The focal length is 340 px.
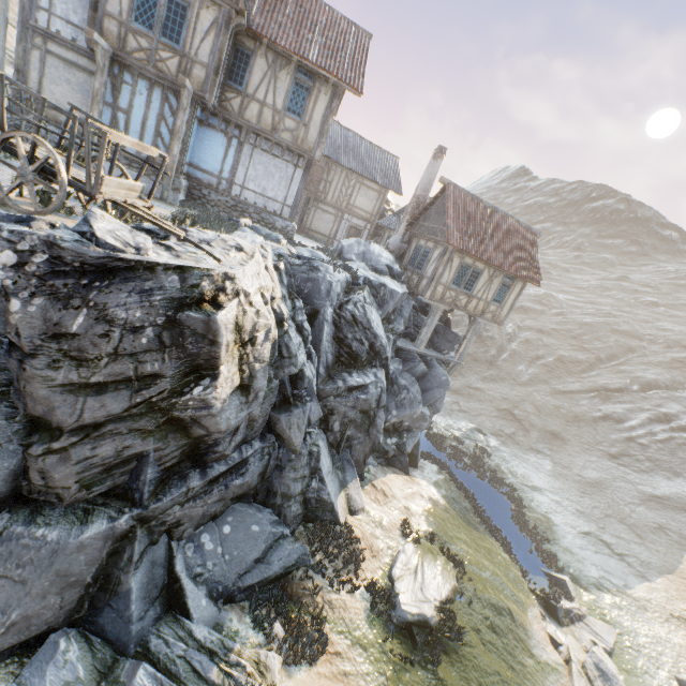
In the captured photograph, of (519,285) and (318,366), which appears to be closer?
(318,366)

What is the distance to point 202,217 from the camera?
10727mm

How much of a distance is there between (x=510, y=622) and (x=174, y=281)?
51.1ft

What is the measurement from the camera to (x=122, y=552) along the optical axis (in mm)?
6352

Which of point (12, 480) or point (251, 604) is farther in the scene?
point (251, 604)

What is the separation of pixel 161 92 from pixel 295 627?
17.5 m

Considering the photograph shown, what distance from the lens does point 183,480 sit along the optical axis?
713 centimetres

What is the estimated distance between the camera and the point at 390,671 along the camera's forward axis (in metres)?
8.83

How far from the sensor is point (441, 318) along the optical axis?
24.0 metres

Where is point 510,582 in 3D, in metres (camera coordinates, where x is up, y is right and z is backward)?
(-9.94, 6.96, -14.23)

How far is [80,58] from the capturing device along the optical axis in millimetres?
13141

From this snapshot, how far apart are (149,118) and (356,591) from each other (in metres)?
17.6

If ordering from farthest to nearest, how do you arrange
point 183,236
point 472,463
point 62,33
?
point 472,463
point 62,33
point 183,236

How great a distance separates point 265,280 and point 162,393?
10.8 feet

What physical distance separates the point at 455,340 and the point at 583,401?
21.3 m

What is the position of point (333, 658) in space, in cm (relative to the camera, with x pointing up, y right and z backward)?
(-767, -22, -834)

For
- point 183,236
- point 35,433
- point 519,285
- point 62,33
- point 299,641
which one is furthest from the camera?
point 519,285

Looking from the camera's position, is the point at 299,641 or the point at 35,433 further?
the point at 299,641

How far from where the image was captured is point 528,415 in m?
32.1

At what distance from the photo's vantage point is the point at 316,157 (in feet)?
51.0

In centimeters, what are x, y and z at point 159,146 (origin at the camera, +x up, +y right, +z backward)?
(754, -705, -1315)

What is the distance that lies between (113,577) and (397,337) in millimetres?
15640

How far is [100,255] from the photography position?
465 cm
